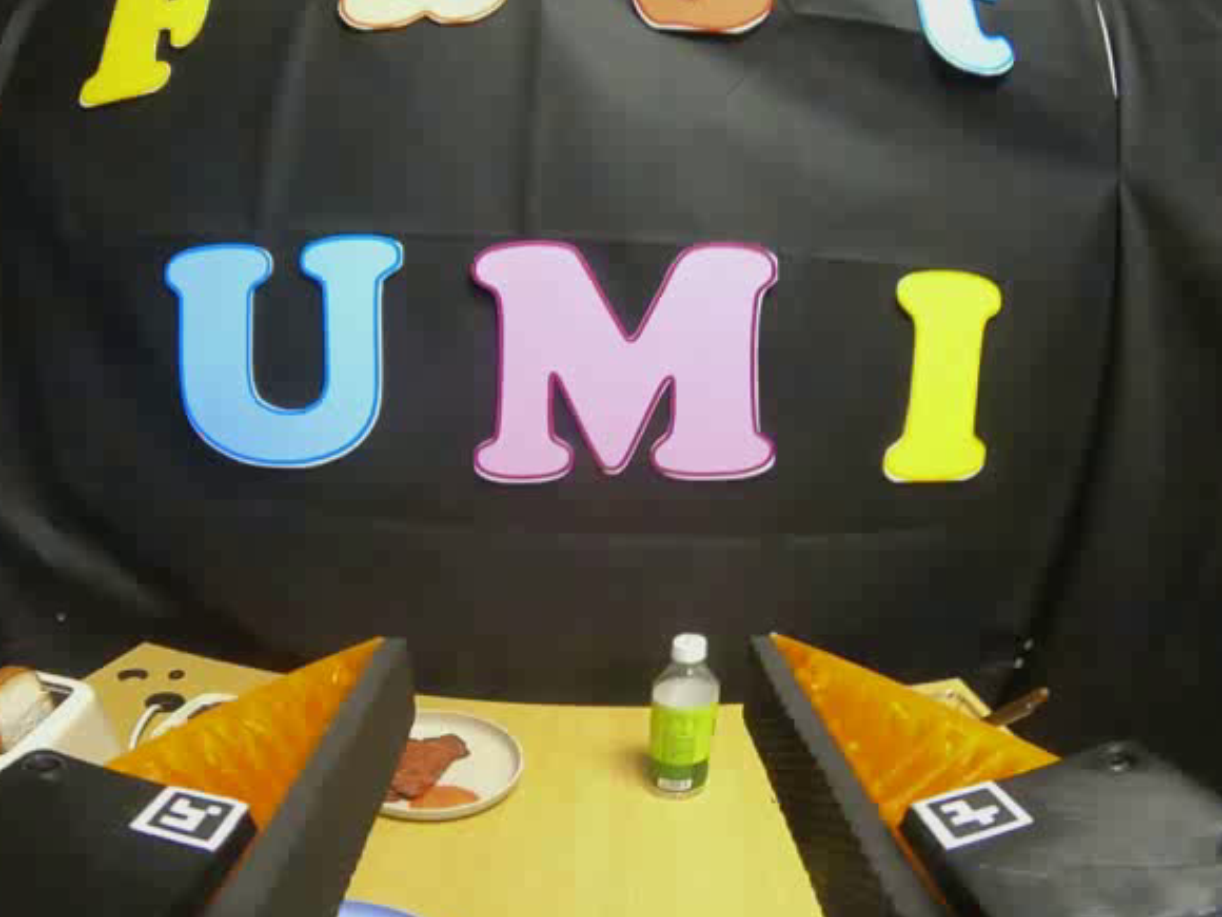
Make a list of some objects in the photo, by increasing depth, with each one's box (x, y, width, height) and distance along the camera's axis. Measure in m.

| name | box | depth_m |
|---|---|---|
| green labeled bottle | [649, 632, 72, 165] | 0.527 |
| white round plate | [381, 708, 144, 114] | 0.597 |
| colorful letter sign | [472, 242, 305, 241] | 0.768 |
| colorful letter sign | [883, 270, 118, 213] | 0.771 |
| colorful letter sign | [166, 234, 236, 234] | 0.774 |

